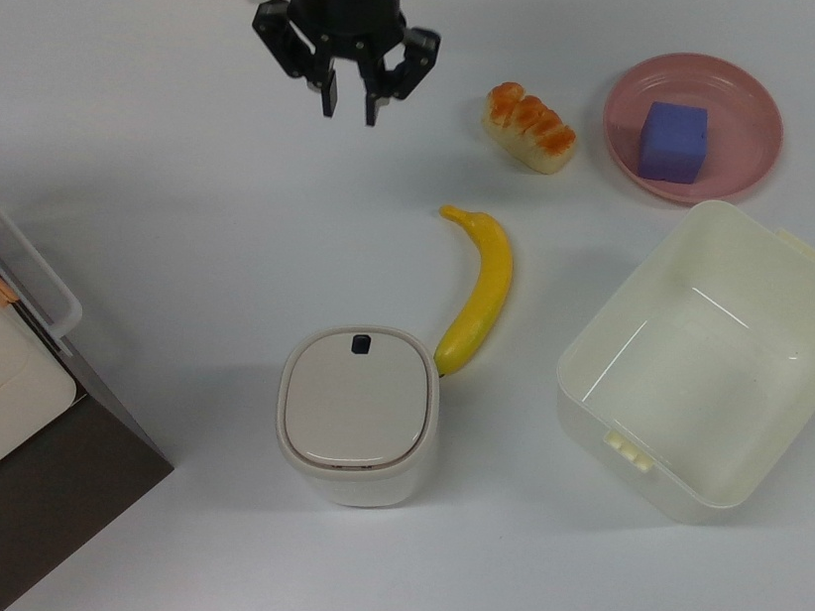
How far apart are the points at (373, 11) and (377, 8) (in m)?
0.003
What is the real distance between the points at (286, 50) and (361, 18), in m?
0.097
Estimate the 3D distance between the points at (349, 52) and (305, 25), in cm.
3.6
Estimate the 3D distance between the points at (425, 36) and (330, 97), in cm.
11.6
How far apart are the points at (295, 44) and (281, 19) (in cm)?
4.0
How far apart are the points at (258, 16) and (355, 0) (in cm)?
10.2
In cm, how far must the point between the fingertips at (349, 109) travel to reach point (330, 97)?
1.8
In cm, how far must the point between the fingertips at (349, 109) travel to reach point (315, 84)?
4.6
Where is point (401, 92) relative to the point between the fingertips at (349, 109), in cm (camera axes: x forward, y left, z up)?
-4.8, -4.8, 0.3
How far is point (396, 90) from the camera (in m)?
0.677
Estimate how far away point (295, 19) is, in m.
0.626
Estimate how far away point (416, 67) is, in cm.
65.1
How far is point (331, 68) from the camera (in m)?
0.698
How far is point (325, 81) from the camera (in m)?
0.689
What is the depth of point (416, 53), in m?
0.642
